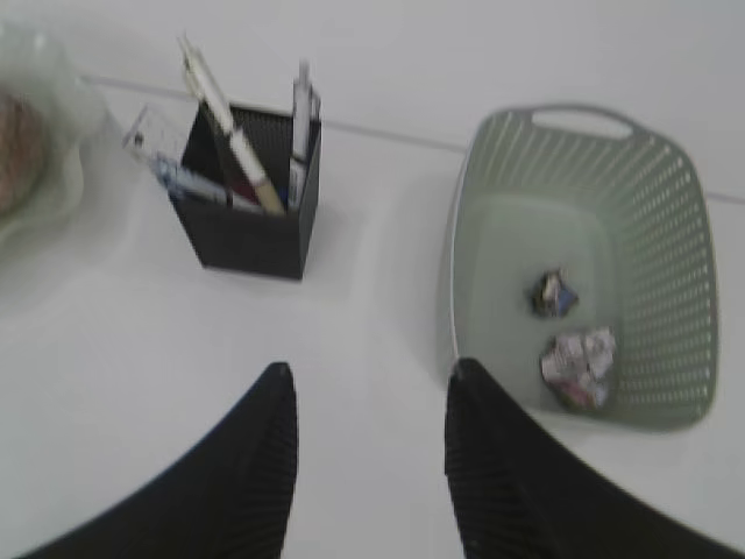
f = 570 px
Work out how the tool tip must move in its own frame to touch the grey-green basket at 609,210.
Right by 18.8 cm / down by 7.5 cm / forward by 30.7 cm
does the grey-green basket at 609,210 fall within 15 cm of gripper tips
No
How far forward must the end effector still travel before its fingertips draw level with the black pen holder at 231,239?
Approximately 22.4 cm
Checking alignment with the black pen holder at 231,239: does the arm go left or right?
Left
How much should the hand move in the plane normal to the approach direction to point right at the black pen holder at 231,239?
Left by 8.0 cm / down by 6.1 cm
